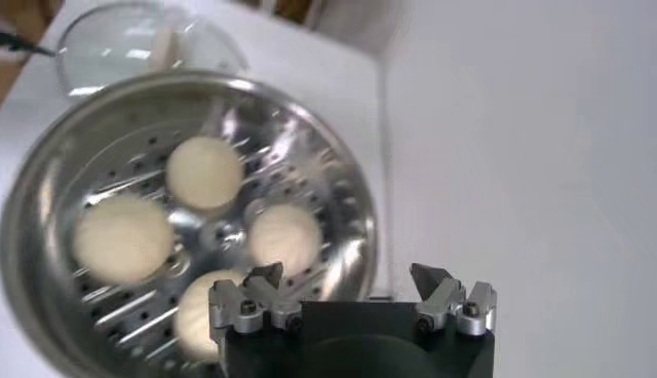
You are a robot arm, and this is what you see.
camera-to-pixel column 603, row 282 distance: 288 mm.
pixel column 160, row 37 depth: 519 mm.
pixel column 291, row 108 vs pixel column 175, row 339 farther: Pixel column 291, row 108.
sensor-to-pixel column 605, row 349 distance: 274 mm.
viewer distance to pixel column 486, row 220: 427 mm.
